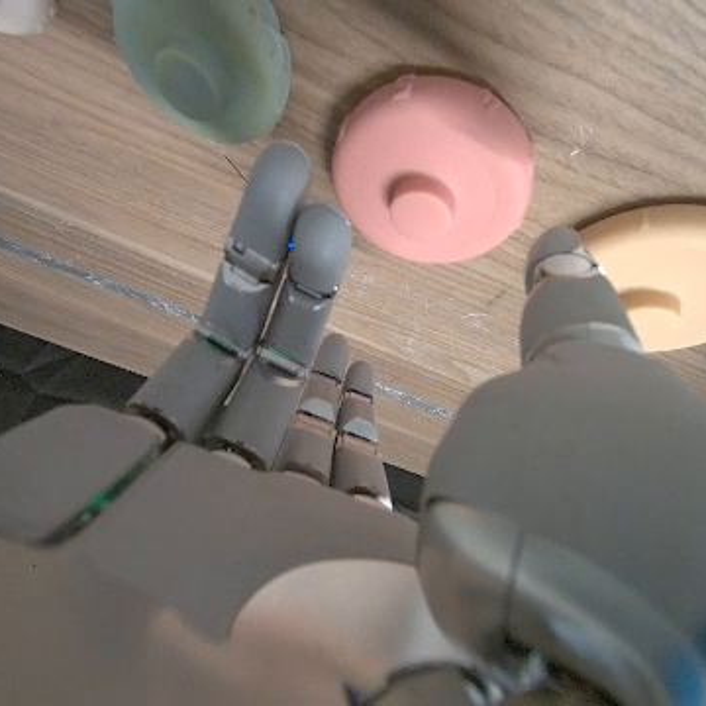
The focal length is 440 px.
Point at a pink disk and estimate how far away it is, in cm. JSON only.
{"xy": [434, 167], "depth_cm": 16.8}
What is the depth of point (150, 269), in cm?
33.4
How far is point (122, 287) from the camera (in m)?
0.374
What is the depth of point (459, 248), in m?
0.200
